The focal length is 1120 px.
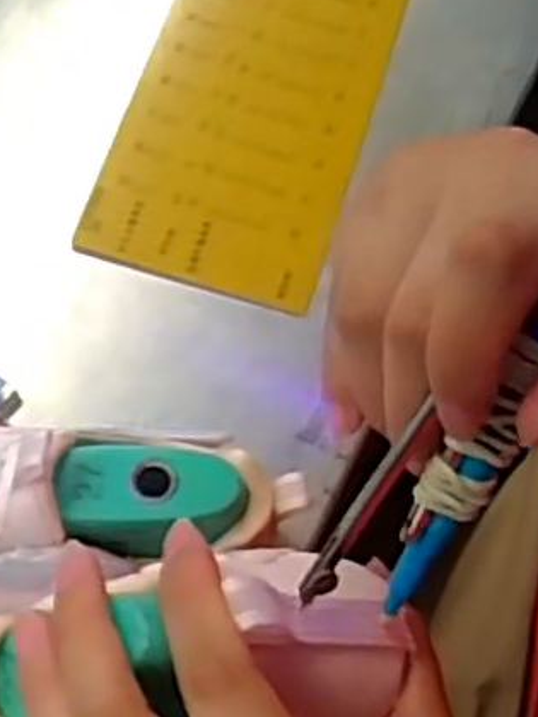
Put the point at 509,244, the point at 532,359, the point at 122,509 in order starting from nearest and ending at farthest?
the point at 509,244
the point at 532,359
the point at 122,509

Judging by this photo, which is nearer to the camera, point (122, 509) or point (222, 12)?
point (122, 509)

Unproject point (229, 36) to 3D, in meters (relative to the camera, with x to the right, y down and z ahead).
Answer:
(-0.017, -0.143, 0.516)

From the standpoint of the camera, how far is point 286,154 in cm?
49.7

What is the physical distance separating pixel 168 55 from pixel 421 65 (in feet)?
0.371

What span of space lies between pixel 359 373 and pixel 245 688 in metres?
0.075

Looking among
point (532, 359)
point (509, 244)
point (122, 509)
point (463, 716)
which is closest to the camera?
point (509, 244)

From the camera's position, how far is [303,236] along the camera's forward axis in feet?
1.576

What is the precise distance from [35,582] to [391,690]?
147 mm

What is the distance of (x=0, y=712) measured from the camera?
0.919 ft

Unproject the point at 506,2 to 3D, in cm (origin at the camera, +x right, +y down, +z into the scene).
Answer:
(11.2, -16.6, 53.1)

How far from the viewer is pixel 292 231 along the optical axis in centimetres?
48.1

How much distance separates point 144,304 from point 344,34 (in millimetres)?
161

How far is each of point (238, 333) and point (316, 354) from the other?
3.4cm

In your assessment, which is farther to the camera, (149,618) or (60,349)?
(60,349)

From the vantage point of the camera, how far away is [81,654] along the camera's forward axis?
24.6 centimetres

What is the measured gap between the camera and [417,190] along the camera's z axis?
0.257m

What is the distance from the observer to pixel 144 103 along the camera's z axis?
1.637 ft

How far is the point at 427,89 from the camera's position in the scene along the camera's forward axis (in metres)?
0.514

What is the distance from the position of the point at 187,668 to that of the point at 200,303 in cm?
25.0

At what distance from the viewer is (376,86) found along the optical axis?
51.2cm

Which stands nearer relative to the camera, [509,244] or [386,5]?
[509,244]

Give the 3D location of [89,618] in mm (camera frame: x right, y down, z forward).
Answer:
(-40, 59, 251)
